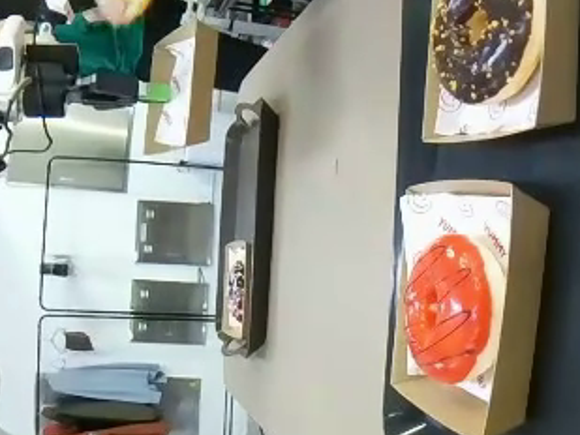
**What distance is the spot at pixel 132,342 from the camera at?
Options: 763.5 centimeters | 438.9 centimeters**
438.9 centimeters

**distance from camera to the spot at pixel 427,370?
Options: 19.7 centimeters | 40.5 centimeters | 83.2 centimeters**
40.5 centimeters

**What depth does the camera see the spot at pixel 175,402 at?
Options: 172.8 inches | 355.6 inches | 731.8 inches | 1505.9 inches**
172.8 inches

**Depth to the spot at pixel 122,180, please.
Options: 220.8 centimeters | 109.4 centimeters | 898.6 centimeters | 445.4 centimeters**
445.4 centimeters

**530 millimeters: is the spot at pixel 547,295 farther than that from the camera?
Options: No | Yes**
No

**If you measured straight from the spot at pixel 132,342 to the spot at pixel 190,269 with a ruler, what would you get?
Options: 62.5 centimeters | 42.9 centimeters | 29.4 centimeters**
62.5 centimeters

